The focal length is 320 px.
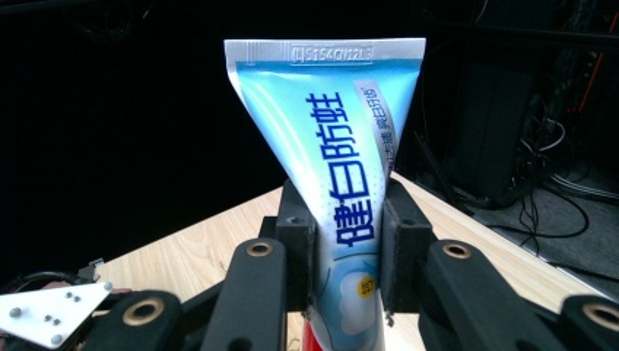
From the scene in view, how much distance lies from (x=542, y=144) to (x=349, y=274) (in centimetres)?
161.9

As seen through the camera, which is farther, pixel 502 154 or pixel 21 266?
pixel 502 154

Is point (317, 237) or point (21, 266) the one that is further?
point (21, 266)

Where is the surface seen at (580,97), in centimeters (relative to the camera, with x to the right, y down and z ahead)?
(118.9, -34.2, 138.0)

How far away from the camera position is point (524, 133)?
1.276 metres

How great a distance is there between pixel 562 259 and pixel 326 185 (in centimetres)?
143.8

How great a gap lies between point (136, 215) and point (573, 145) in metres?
1.830

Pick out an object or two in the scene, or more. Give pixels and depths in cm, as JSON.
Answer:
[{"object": "tube", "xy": [343, 198], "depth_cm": 8.1}]

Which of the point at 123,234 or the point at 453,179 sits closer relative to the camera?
the point at 123,234

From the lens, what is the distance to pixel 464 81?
1207 mm

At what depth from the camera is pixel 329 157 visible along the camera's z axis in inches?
3.25

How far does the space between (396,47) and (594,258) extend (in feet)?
4.885

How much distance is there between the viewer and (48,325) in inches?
9.99

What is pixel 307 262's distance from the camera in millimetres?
77

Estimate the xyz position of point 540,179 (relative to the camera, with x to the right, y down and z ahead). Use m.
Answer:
(1.030, 0.017, 1.399)

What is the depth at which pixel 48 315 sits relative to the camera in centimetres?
25.6

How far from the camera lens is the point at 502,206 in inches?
53.98

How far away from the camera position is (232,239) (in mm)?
491
